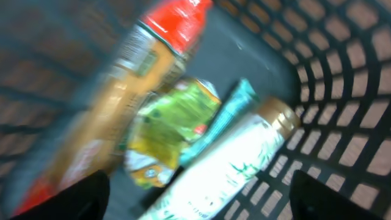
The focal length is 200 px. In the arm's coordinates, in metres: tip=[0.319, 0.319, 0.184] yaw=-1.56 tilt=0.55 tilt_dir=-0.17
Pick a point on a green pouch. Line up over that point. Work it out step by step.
Green pouch: pixel (174, 119)
Going straight down, the gripper lands at: (183, 150)
Error right in the image ≈ -0.010 m
Error up in the image ≈ 0.034 m
Image right, in the arm's axes = (cos(yaw), sin(yaw)) = (cos(-1.56), sin(-1.56)) = (0.011, -1.000)
Image up, in the arm's axes = (-sin(yaw), cos(yaw)) = (1.000, 0.011)
Move = error right * image right + error up * image up = -0.010 * (0.011, -1.000) + 0.034 * (1.000, 0.011) = (0.034, 0.010) m
Target = tip + move = (0.319, 0.319) + (0.034, 0.010) = (0.353, 0.329) m
Length of the move = sqrt(0.034^2 + 0.010^2) = 0.035 m
Lined up already (within 0.02 m)? 0.035 >= 0.02, so no
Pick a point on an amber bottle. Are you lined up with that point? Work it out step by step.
Amber bottle: pixel (132, 79)
Going straight down, the gripper lands at: (183, 150)
Error right in the image ≈ -0.052 m
Error up in the image ≈ 0.072 m
Image right, in the arm's axes = (cos(yaw), sin(yaw)) = (cos(-1.56), sin(-1.56)) = (0.011, -1.000)
Image up, in the arm's axes = (-sin(yaw), cos(yaw)) = (1.000, 0.011)
Move = error right * image right + error up * image up = -0.052 * (0.011, -1.000) + 0.072 * (1.000, 0.011) = (0.071, 0.053) m
Target = tip + move = (0.319, 0.319) + (0.071, 0.053) = (0.390, 0.372) m
Length of the move = sqrt(0.071^2 + 0.053^2) = 0.089 m
Lined up (within 0.02 m)? 0.089 >= 0.02, so no
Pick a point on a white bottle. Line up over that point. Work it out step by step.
White bottle: pixel (226, 171)
Going straight down, the gripper lands at: (183, 150)
Error right in the image ≈ 0.044 m
Error up in the image ≈ -0.019 m
Image right, in the arm's axes = (cos(yaw), sin(yaw)) = (cos(-1.56), sin(-1.56)) = (0.011, -1.000)
Image up, in the arm's axes = (-sin(yaw), cos(yaw)) = (1.000, 0.011)
Move = error right * image right + error up * image up = 0.044 * (0.011, -1.000) + (-0.019) * (1.000, 0.011) = (-0.019, -0.044) m
Target = tip + move = (0.319, 0.319) + (-0.019, -0.044) = (0.300, 0.275) m
Length of the move = sqrt((-0.019)^2 + (-0.044)^2) = 0.048 m
Lined up already (within 0.02 m)? 0.048 >= 0.02, so no
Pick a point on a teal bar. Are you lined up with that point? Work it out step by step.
Teal bar: pixel (229, 119)
Going straight down, the gripper lands at: (183, 150)
Error right in the image ≈ 0.055 m
Error up in the image ≈ 0.035 m
Image right, in the arm's axes = (cos(yaw), sin(yaw)) = (cos(-1.56), sin(-1.56)) = (0.011, -1.000)
Image up, in the arm's axes = (-sin(yaw), cos(yaw)) = (1.000, 0.011)
Move = error right * image right + error up * image up = 0.055 * (0.011, -1.000) + 0.035 * (1.000, 0.011) = (0.036, -0.055) m
Target = tip + move = (0.319, 0.319) + (0.036, -0.055) = (0.355, 0.264) m
Length of the move = sqrt(0.036^2 + (-0.055)^2) = 0.066 m
Lined up (within 0.02 m)? 0.066 >= 0.02, so no
